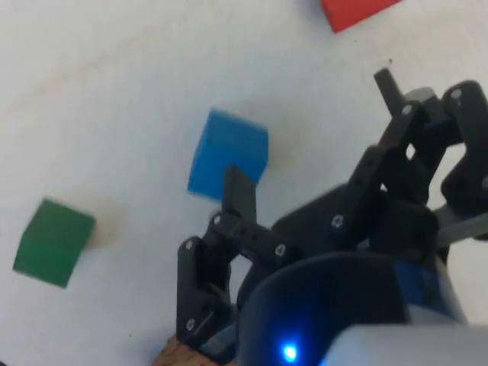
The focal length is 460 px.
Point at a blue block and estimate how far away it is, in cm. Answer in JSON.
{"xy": [229, 154], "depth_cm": 34.1}
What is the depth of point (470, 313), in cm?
50.9
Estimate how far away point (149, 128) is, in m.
0.38
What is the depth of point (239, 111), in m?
0.37
